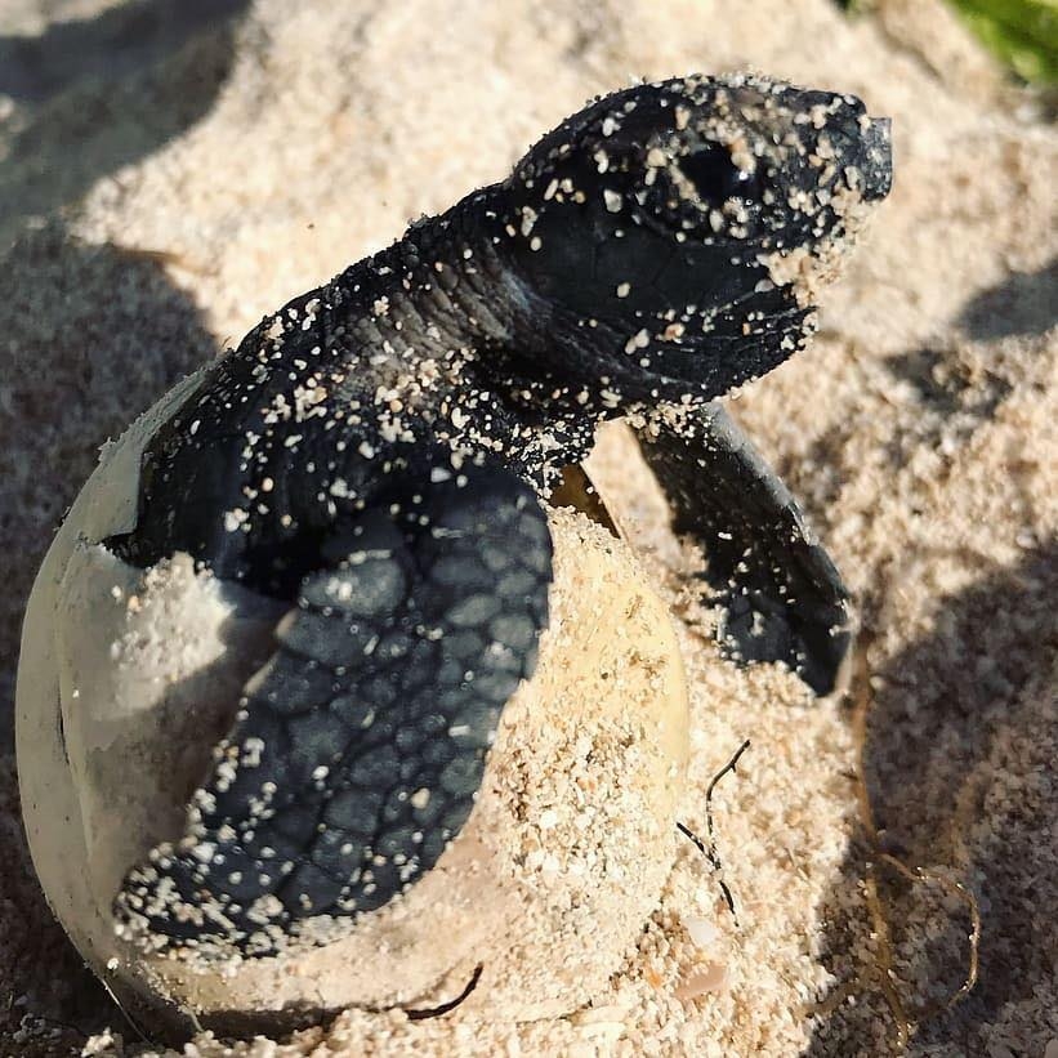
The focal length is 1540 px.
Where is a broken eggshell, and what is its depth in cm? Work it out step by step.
Location: (486, 887)
Opposite edges: (17, 722), (672, 846)
Apparent span = √((672 - 17)² + (846 - 722)²) = 667 px
Actual span ≈ 4.1 cm
Depth = focal length · actual span / apparent span = 1540 · 4.1 / 667 = 9.5 cm
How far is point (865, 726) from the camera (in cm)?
13.0
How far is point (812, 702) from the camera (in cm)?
12.9
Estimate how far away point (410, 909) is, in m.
0.091
